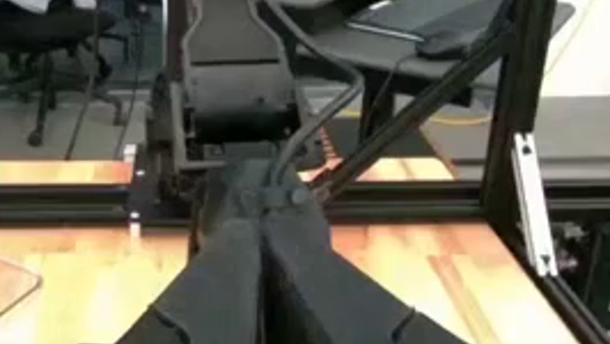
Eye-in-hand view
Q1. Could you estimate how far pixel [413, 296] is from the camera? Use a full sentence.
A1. From the lens, pixel [413, 296] is about 74.6 centimeters away.

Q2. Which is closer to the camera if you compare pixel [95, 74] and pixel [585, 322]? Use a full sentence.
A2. Depth-wise, of pixel [95, 74] and pixel [585, 322], the nearer is pixel [585, 322].

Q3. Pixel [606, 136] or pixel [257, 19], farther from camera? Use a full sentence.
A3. Of the two, pixel [606, 136] and pixel [257, 19], the farther is pixel [606, 136].

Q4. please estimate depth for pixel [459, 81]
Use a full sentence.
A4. From the viewpoint of this photo, pixel [459, 81] is 82.5 centimeters away.

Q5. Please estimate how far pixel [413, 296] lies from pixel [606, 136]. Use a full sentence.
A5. distance from pixel [413, 296] to pixel [606, 136] is roughly 277.6 centimeters

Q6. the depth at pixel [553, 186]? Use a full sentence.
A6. By my estimate, pixel [553, 186] is 92.3 centimeters from the camera.

